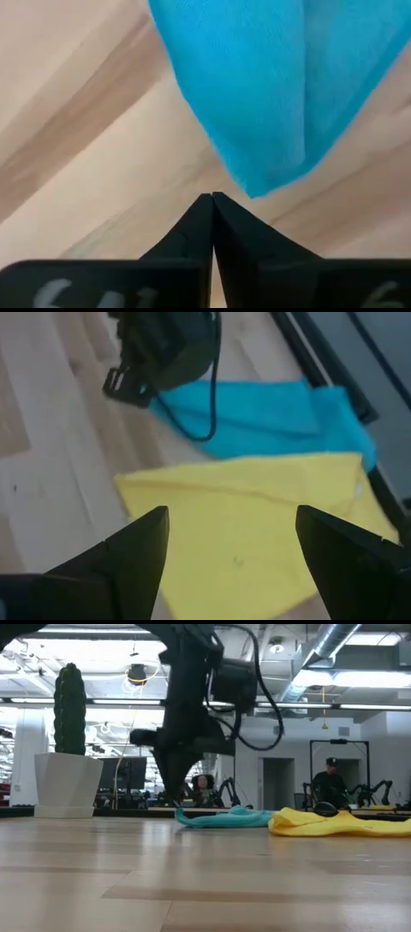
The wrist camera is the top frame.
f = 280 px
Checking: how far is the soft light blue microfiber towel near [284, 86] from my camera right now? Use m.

Close to 0.129 m.

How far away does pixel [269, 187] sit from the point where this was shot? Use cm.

The camera is 14.6 cm from pixel [269, 187].

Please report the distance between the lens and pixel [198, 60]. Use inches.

Maybe 5.2 in.

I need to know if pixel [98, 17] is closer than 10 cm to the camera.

Nope.

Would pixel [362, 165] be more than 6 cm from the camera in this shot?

Yep.

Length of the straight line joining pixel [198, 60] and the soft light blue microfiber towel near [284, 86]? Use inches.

About 1.7 in.

